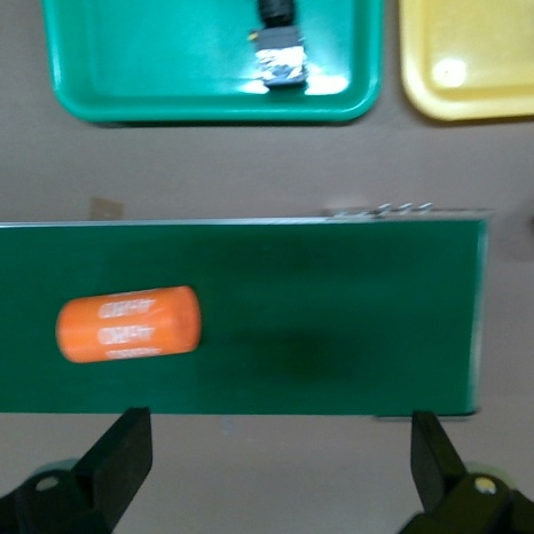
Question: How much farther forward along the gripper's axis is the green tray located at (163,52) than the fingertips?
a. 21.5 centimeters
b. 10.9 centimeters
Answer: a.

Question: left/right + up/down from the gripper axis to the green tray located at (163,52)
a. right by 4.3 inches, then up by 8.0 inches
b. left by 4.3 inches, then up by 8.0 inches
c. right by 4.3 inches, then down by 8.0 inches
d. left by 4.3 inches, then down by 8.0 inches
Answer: b.

